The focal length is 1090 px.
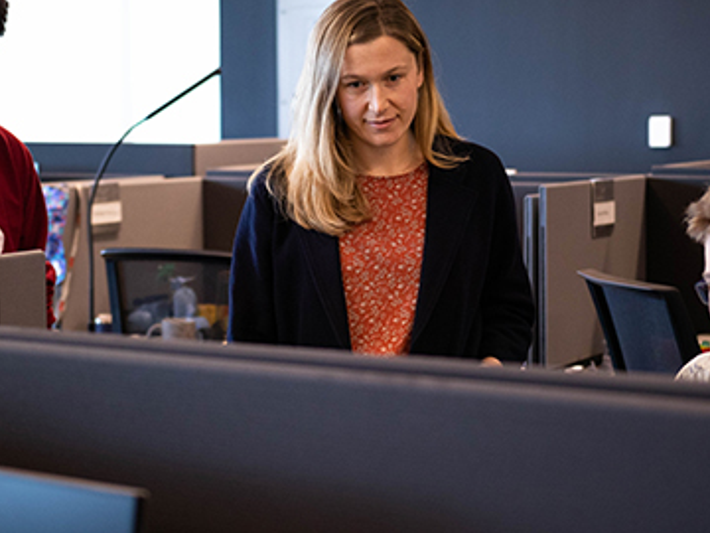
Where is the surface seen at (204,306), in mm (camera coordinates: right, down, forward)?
(-389, 104, 2819)

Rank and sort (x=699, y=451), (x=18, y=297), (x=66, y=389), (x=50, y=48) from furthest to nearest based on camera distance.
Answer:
(x=50, y=48) > (x=18, y=297) > (x=66, y=389) > (x=699, y=451)

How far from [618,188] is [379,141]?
156 cm

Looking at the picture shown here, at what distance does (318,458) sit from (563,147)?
14.4 ft

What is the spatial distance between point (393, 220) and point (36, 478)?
1072 mm

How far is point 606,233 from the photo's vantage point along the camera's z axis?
9.91 ft

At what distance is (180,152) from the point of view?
389 centimetres

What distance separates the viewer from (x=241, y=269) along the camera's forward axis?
165 cm

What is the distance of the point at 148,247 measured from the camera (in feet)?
9.99

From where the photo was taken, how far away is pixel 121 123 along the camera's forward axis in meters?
7.97

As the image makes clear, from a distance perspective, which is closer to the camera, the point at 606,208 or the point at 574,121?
the point at 606,208

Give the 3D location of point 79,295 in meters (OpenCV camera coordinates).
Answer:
(-0.77, 0.08, 3.04)

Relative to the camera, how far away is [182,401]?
2.34 ft

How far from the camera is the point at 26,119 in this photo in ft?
24.0

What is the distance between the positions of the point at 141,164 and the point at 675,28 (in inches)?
91.4

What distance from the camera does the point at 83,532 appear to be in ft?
1.97

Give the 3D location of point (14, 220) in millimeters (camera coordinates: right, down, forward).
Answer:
(-526, -72, 1681)

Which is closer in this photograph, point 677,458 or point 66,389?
point 677,458

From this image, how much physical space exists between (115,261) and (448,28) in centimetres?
275

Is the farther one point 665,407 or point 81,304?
point 81,304

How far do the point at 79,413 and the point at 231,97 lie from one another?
514 cm

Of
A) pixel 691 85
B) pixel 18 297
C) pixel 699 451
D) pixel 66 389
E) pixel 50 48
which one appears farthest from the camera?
pixel 50 48

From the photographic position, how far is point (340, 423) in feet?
2.21
